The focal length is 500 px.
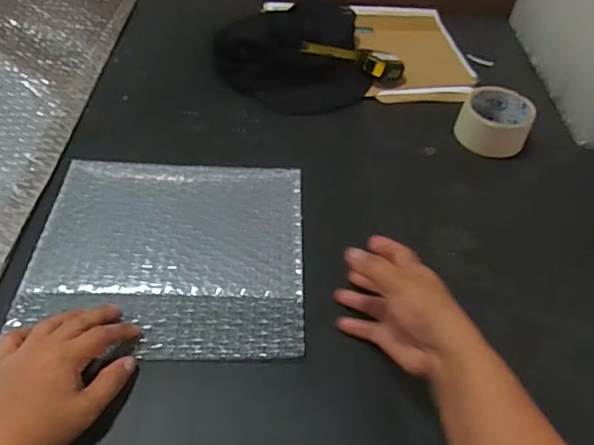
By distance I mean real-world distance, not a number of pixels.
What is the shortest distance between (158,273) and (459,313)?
270mm

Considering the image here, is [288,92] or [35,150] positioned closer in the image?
[35,150]

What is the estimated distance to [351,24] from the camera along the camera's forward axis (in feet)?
2.45

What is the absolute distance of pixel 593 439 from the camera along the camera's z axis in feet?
1.30

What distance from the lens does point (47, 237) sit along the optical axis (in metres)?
0.49

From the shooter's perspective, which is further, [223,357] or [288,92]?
[288,92]

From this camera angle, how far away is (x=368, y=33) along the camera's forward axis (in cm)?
79.5

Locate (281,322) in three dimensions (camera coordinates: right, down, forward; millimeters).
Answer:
(-14, 88, 441)

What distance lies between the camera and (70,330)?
15.55 inches

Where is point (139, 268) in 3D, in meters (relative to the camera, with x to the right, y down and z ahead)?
(-0.146, 0.043, 0.470)

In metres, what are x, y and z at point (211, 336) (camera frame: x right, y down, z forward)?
(-0.073, 0.098, 0.433)

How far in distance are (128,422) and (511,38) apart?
2.706 feet

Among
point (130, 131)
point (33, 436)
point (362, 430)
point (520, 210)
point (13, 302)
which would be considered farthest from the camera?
point (130, 131)

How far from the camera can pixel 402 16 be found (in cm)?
85.0

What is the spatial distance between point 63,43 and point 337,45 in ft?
1.24

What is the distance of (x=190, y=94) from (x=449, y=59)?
1.291 ft

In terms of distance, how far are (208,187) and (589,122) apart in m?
0.48

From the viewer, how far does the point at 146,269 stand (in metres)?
0.47

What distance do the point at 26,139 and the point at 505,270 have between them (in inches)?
21.23

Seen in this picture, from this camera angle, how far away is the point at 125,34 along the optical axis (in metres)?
0.77

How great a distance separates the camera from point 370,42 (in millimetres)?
775

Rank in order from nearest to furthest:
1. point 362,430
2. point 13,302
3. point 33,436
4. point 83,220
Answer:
point 33,436, point 362,430, point 13,302, point 83,220
